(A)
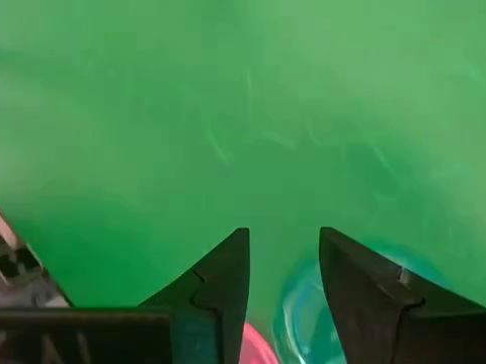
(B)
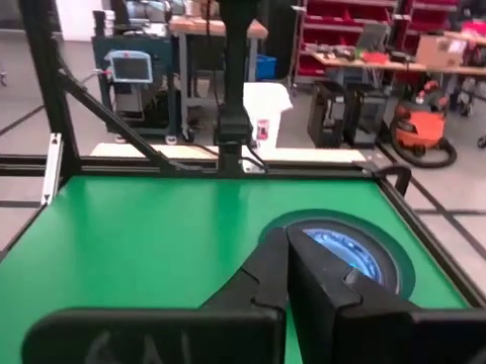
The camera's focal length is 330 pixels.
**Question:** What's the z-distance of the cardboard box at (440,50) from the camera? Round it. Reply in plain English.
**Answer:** 274 cm or so.

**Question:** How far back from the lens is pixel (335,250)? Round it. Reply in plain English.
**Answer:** I'd say 53 cm.

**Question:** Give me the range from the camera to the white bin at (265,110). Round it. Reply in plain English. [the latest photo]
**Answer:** 236 cm.

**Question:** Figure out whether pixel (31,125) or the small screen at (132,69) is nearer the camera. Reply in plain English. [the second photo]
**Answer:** The small screen at (132,69) is closer.

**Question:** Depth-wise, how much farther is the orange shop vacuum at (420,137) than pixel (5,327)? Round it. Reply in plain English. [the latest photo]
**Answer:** 243 cm behind.

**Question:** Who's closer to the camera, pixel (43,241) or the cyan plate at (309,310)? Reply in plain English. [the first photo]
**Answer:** The cyan plate at (309,310) is nearer.

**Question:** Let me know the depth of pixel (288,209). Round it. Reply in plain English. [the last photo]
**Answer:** Maybe 68 cm.

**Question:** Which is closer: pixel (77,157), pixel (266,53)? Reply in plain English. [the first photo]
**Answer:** Pixel (266,53) is closer to the camera.

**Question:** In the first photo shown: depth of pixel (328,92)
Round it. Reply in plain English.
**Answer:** Roughly 26 cm from the viewpoint.

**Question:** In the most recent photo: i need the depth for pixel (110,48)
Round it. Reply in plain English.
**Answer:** Looks like 248 cm.

